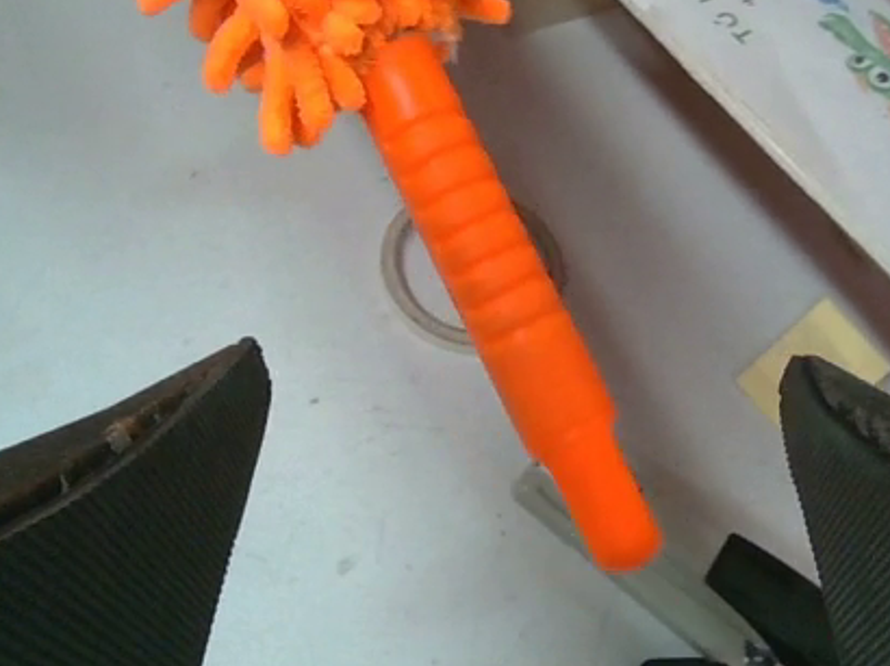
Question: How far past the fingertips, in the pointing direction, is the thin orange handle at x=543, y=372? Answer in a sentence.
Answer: That'd be 0.03 m.

